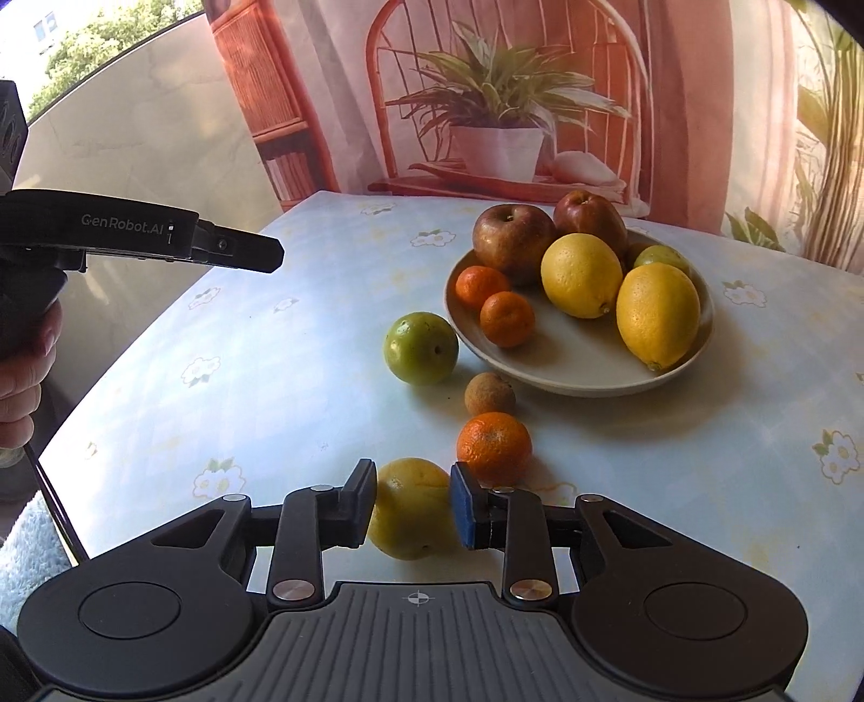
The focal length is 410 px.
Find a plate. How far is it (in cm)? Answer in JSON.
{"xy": [573, 368], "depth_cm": 23.9}
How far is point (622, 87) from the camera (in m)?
0.341
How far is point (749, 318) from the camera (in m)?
0.234
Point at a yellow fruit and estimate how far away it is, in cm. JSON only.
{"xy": [411, 511], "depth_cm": 13.4}
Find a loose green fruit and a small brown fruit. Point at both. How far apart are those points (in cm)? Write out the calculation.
Loose green fruit: at (422, 349), depth: about 23.8 cm
Small brown fruit: at (490, 395), depth: about 22.0 cm
Gap across the image: about 4.6 cm
Depth gap = 23.8 - 22.0 = 1.8 cm
Total distance = sqrt(gap across the image^2 + depth gap^2) = sqrt(4.6^2 + 1.8^2) = 4.9 cm
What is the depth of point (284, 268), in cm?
43.9
